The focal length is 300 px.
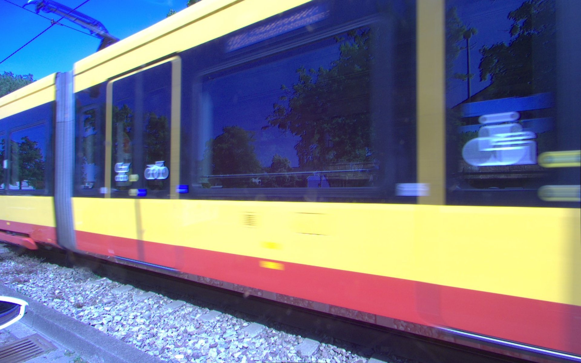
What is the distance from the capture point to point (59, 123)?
523 cm

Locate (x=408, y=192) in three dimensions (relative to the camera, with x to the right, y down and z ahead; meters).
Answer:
(0.79, 0.03, 1.98)

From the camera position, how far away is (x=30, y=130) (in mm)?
5843

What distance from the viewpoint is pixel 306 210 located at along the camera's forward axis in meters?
2.42

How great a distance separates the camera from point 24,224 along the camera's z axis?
5.90 m

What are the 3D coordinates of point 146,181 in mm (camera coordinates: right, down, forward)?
(-1847, -64, 3812)

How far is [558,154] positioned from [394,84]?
3.22ft

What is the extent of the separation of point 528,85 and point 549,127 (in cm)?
26

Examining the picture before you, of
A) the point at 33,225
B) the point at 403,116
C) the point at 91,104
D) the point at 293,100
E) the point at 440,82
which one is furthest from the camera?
the point at 33,225

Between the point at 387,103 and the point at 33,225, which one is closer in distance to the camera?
the point at 387,103

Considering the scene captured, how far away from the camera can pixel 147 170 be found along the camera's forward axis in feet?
12.6

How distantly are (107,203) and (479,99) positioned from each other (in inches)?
204

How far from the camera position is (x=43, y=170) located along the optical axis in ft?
18.3

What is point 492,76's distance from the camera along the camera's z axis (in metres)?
1.72

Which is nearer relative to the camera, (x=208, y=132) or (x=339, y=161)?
(x=339, y=161)

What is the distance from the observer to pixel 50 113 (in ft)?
17.0

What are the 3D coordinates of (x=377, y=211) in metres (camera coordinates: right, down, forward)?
(0.62, 0.17, 2.11)

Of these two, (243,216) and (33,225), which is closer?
(243,216)

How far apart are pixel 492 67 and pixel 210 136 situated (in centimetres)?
451

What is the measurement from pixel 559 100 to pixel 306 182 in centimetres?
161

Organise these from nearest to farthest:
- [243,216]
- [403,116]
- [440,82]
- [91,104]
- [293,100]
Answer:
[440,82] < [403,116] < [293,100] < [243,216] < [91,104]

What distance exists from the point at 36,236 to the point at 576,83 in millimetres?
7908

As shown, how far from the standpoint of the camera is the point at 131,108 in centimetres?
377
